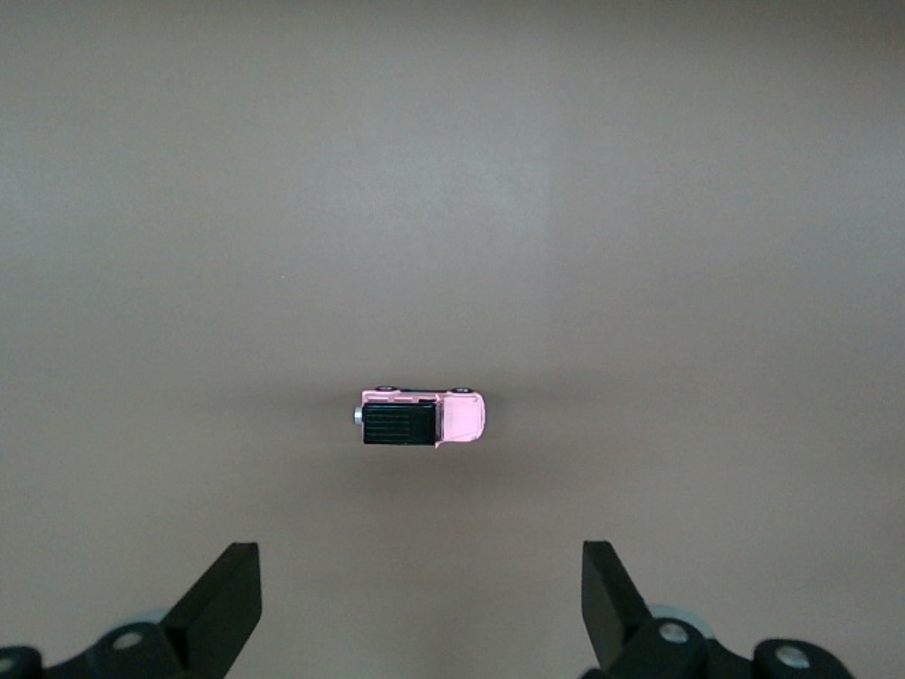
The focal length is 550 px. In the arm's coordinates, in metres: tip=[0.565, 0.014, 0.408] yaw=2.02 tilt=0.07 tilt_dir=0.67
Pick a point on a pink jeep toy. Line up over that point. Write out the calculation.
Pink jeep toy: at (420, 419)
Where the gripper would land: (440, 341)
Error right in the picture ≈ -0.021 m
Error up in the picture ≈ -0.069 m
Picture right, in the arm's axes = (cos(yaw), sin(yaw)) = (cos(2.02), sin(2.02)) = (-0.434, 0.901)
Picture up, in the arm's axes = (-sin(yaw), cos(yaw)) = (-0.901, -0.434)
Move = error right × picture right + error up × picture up = -0.021 × (-0.434, 0.901) + (-0.069) × (-0.901, -0.434) = (0.071, 0.011) m
New position = tip + move = (0.565, 0.014) + (0.071, 0.011) = (0.636, 0.025) m
Length of the move = √(0.071² + 0.011²) = 0.072 m
Already lined up (within 0.02 m)? 0.072 ≥ 0.02, so no
